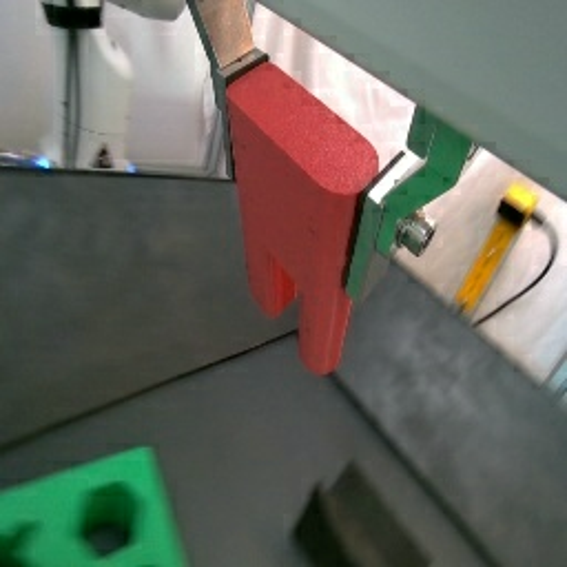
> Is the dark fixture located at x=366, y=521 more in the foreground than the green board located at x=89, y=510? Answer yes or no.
no
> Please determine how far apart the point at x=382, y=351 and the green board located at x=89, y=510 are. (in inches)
18.0 inches
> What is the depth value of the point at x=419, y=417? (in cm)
54.4 centimetres
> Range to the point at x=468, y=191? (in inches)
25.0 inches
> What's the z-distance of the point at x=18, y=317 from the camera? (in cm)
35.1 centimetres
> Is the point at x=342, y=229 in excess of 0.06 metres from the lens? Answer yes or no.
yes
